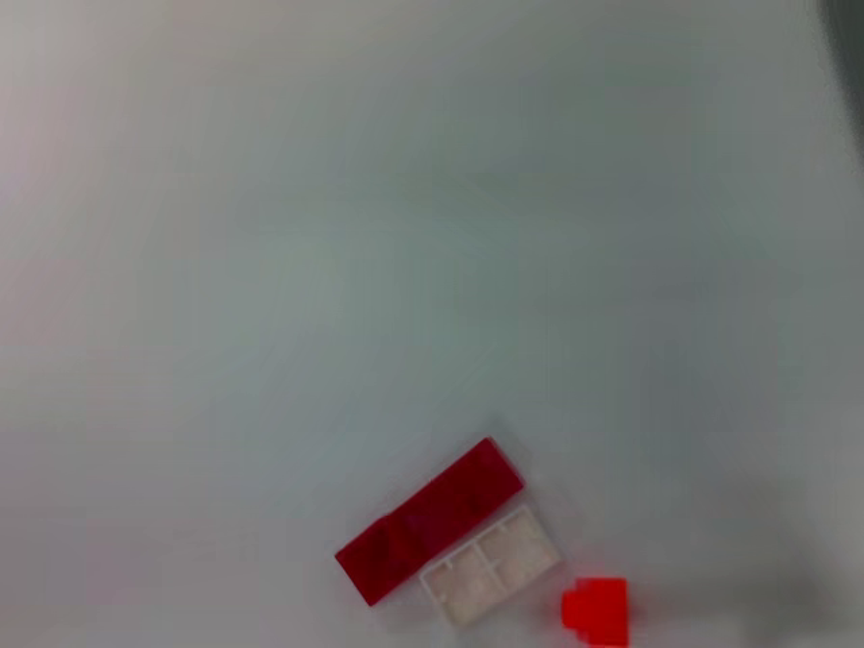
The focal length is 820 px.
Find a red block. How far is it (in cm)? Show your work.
Location: (473, 489)
Opposite edges: (351, 580), (508, 462)
Size in the image = sqrt((508 - 351)^2 + (580 - 462)^2) = 196 px
Physical size ≈ 4.9 cm
Distance from the camera = focal length * physical size / size in the image = 820 * 4.9 / 196 = 20.5 cm
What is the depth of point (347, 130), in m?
0.245
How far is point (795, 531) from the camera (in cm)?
21.5
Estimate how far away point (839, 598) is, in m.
0.211
